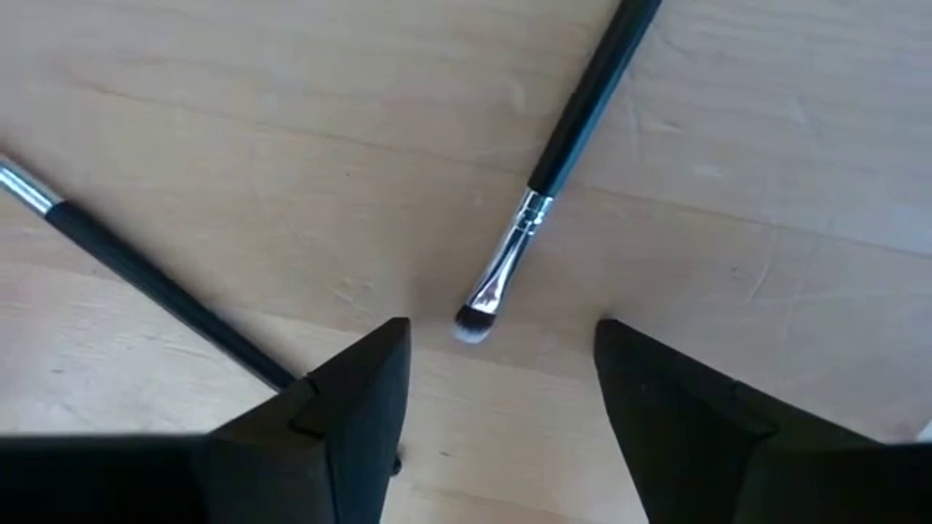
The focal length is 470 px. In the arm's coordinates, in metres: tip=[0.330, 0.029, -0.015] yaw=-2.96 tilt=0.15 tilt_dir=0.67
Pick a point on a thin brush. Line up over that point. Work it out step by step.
Thin brush: at (526, 224)
Where the gripper would land: (509, 338)
Gap right in the picture ≈ 0.002 m
Gap up in the picture ≈ 0.028 m
Picture right, in the arm's axes = (cos(yaw), sin(yaw)) = (cos(-2.96), sin(-2.96)) = (-0.984, -0.181)
Picture up, in the arm's axes = (-sin(yaw), cos(yaw)) = (0.181, -0.984)
Move = gap right × picture right + gap up × picture up = 0.002 × (-0.984, -0.181) + 0.028 × (0.181, -0.984) = (0.003, -0.028) m
New position = tip + move = (0.330, 0.029) + (0.003, -0.028) = (0.333, 0.001) m
Length of the move = √(0.003² + (-0.028)²) = 0.028 m
Lined up already (within 0.02 m)? 0.028 ≥ 0.02, so no
